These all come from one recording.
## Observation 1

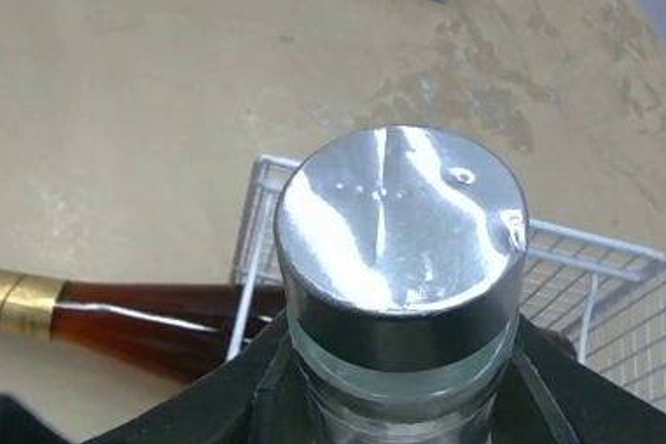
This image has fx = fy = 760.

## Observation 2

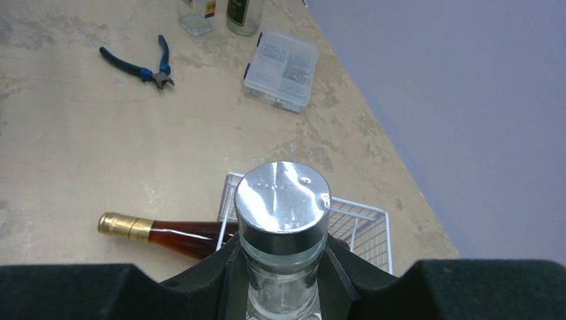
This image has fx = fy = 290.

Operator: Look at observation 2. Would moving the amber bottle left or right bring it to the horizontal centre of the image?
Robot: right
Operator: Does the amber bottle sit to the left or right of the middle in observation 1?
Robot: left
